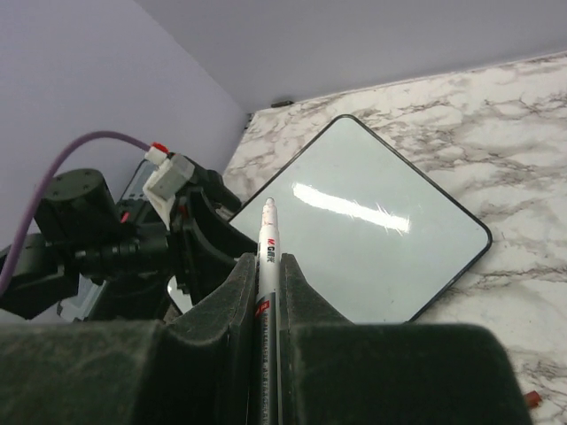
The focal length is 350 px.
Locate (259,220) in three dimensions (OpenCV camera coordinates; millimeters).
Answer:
(-42, 10, 554)

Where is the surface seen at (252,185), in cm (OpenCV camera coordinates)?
(-8.4, -7.4, 88.8)

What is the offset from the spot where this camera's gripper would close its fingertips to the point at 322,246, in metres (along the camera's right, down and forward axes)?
(0.060, 0.029, 0.375)

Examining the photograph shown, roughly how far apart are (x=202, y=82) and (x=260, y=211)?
1.983 feet

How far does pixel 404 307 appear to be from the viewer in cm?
47.7

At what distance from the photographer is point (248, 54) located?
876 millimetres

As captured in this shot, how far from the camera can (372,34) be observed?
687 mm

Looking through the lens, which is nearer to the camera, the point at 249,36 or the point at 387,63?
the point at 387,63

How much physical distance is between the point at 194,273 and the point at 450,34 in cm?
61.2

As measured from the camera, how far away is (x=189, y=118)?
0.969m

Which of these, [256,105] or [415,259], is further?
[256,105]

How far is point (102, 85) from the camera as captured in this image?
0.796m

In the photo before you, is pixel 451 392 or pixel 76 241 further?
pixel 76 241

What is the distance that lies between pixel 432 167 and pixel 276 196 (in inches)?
10.99

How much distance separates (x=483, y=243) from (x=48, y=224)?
1.719ft

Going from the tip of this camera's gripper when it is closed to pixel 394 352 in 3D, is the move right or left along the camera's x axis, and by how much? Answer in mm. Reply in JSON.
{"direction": "right", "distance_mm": 17}

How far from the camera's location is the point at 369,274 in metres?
0.499

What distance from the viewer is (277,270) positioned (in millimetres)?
119

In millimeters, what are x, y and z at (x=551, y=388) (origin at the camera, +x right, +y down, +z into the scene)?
(291, 191, 377)

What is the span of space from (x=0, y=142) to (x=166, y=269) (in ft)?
1.767

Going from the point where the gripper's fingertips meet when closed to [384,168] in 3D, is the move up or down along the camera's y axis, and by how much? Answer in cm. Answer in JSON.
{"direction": "up", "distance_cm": 8.9}

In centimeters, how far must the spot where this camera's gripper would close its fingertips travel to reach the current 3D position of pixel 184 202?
26.3

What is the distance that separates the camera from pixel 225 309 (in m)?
0.084

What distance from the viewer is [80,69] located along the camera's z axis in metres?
0.760

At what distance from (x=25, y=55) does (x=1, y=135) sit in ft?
0.556

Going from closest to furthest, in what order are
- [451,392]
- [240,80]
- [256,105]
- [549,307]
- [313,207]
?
[451,392] → [549,307] → [313,207] → [240,80] → [256,105]

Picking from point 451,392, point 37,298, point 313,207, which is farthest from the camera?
point 313,207
